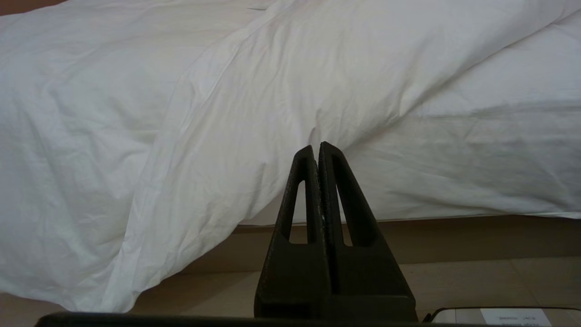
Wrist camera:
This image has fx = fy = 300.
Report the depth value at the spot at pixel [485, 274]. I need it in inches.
The depth is 31.2 inches.
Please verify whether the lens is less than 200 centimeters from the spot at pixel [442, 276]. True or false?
true
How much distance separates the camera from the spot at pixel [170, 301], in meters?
Depth: 0.782 meters.
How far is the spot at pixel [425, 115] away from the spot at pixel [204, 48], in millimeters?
They're about 371 millimeters apart.
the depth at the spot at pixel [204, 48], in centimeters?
49.7 centimeters.
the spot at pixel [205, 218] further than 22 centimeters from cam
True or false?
true
